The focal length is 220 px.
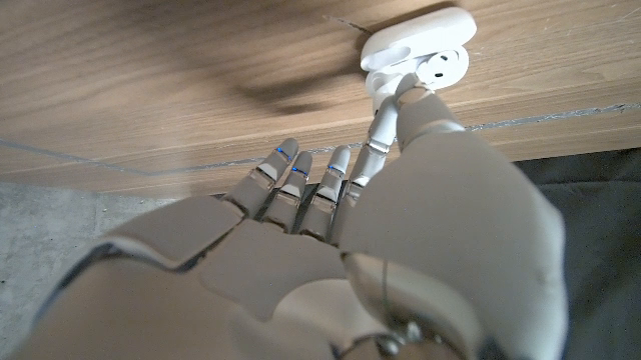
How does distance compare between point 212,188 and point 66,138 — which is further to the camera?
point 212,188

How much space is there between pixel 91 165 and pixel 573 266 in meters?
0.836

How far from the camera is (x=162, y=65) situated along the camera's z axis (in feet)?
0.470

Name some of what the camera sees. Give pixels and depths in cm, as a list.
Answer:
- case (419,52): 12.7 cm

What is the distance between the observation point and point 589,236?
425 mm

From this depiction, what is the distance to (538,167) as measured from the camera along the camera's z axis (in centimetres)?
46.7

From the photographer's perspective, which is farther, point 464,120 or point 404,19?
point 464,120

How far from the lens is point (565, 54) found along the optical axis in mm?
160

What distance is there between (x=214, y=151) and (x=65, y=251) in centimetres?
44.1

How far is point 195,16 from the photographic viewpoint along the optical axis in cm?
11.3

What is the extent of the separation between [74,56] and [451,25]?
0.214 metres

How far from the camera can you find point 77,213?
0.476 m

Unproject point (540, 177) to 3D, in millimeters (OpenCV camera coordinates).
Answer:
(452, -20, 465)

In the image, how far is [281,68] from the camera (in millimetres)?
154

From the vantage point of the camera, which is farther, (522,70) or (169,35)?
(522,70)

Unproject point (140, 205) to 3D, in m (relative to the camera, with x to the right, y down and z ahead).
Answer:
(-0.496, 0.044, 0.601)

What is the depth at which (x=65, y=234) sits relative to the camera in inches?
17.90
